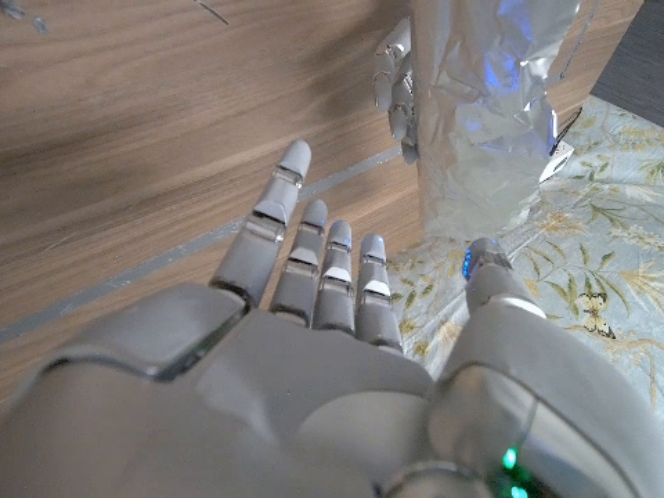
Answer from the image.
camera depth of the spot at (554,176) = 820 millimetres.
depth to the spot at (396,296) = 589 millimetres.
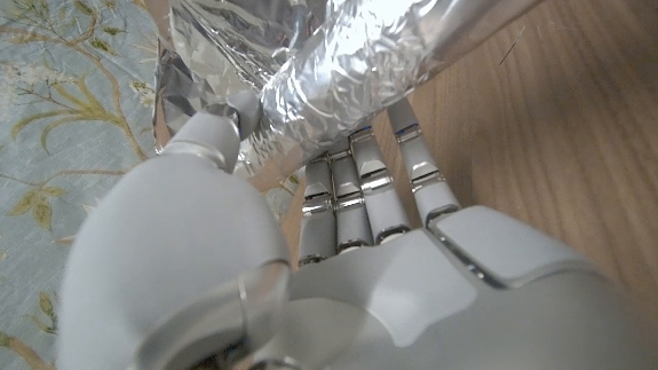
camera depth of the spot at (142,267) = 42 millimetres.
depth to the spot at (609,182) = 124 millimetres.
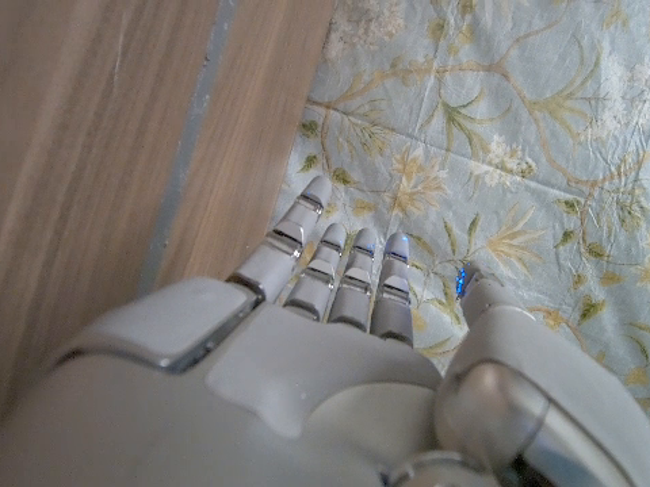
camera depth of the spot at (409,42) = 448 millimetres.
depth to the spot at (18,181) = 131 millimetres.
